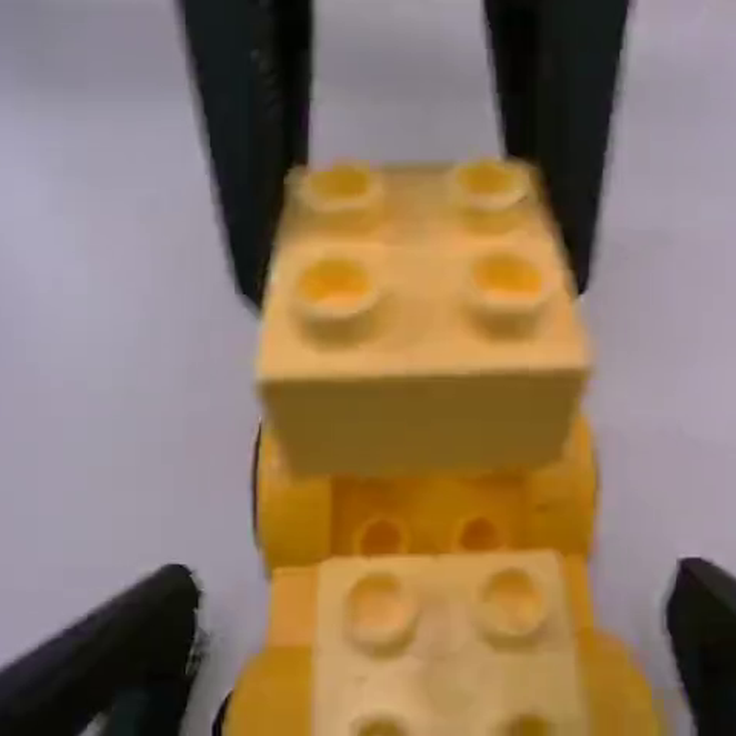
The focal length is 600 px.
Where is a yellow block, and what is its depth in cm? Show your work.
Location: (423, 422)
Edge pixels: (261, 322), (580, 316)
Apparent span = √((580 − 261)² + (322 − 316)²) = 319 px
True span ≈ 3.3 cm
Distance from the camera = focal length × true span / apparent span = 600 × 3.3 / 319 = 6.2 cm
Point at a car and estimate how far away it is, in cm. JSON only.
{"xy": [295, 512], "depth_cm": 8.5}
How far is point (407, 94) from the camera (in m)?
0.24
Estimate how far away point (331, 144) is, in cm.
21.6
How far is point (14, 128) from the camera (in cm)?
21.4
